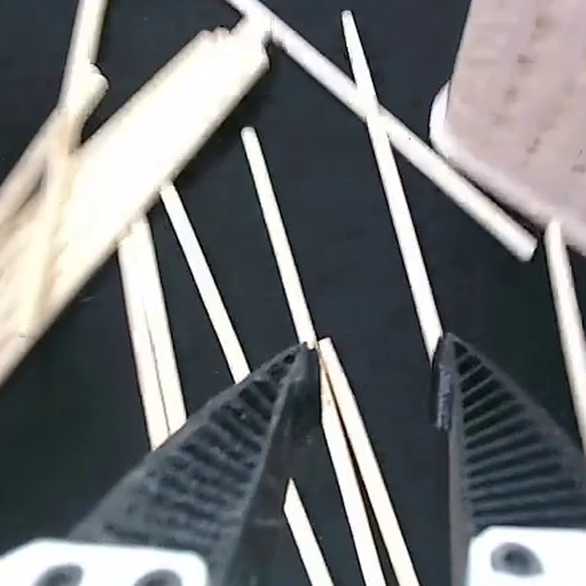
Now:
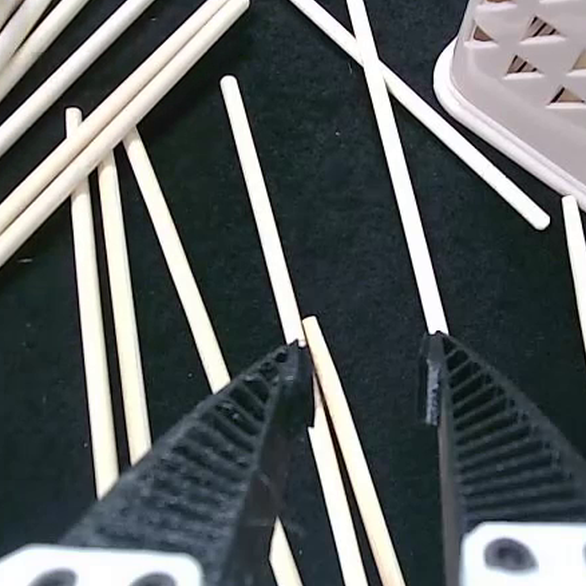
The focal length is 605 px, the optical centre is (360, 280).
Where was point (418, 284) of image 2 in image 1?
[417, 305]
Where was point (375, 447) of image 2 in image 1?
[385, 453]
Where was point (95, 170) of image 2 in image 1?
[138, 220]
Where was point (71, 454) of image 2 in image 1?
[125, 463]
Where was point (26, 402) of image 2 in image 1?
[85, 419]
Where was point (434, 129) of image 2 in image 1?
[430, 166]
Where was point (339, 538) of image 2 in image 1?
[354, 531]
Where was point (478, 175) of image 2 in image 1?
[471, 206]
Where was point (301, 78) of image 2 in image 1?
[312, 125]
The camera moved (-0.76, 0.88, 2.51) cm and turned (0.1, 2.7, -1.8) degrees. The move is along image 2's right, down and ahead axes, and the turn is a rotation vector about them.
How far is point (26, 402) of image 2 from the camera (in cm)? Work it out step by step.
In image 1: (85, 419)
Lens distortion: small
Without the rotation = (85, 419) rotated by (-0.1, -2.7, 1.8) degrees = (45, 414)
Shift in x = 45 − 26 = 19 px
Pixels from centre = 45 − 360 = -315 px
Depth = (focal length × move right − pixels from centre × move ahead) ÷ shift = (605 × (-0.76) − (-315) × 2.51) ÷ 19 = (-459.8 − (-790.65)) ÷ 19 = 330.85 ÷ 19 = 17.4 cm
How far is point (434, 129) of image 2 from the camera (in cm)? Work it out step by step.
In image 1: (430, 166)
Lens distortion: small
Without the rotation = (430, 166) rotated by (-0.1, -2.7, 1.8) degrees = (405, 169)
Shift in y = 169 − 129 = 40 px
Pixels from centre = 169 − 280 = -111 px
Depth = (focal length × move down − pixels from centre × move ahead) ÷ shift = (605 × 0.88 − (-111) × 2.51) ÷ 40 = (532.4 − (-278.61)) ÷ 40 = 811.01 ÷ 40 = 20.3 cm
